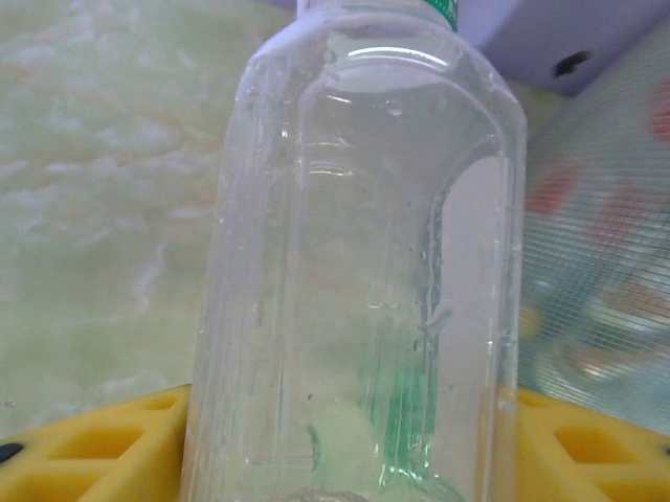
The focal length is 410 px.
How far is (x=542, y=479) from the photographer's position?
0.061 metres

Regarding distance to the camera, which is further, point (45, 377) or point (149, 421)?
point (45, 377)

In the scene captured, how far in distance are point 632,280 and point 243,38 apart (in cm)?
30.7

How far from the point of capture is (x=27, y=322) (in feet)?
0.646

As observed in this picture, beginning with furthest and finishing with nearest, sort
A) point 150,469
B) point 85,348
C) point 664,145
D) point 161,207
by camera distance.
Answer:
point 161,207
point 85,348
point 664,145
point 150,469

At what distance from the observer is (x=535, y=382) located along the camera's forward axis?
8.96 inches

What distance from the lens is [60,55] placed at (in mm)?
255

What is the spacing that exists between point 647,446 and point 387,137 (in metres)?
0.072

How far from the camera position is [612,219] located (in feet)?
0.565

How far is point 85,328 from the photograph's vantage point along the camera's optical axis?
20.6 centimetres

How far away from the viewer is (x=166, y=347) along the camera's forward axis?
218mm

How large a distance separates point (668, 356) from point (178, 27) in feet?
1.157

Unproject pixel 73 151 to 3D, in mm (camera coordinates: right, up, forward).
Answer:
(-152, 58, 237)

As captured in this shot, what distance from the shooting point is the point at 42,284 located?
0.205m

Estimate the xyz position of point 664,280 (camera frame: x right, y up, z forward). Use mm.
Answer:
(126, -12, 155)

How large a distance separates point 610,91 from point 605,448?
18.5 cm

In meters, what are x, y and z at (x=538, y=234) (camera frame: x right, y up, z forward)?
(0.104, 0.008, 0.210)

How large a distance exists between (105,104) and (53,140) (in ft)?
0.130

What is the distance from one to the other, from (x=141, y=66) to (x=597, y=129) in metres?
0.275

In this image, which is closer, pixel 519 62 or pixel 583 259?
pixel 583 259

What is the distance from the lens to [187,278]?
0.772 ft

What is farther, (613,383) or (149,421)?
(613,383)

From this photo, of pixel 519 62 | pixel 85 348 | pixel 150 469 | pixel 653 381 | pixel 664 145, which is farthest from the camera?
pixel 519 62
